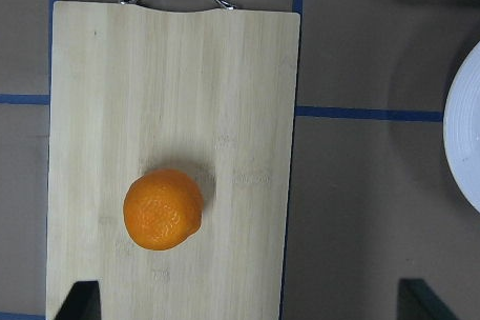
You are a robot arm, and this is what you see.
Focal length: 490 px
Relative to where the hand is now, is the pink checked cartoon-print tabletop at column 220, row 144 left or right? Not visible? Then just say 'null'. null
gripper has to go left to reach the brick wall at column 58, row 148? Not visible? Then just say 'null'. null
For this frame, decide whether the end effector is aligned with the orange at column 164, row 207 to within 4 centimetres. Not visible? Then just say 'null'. nope
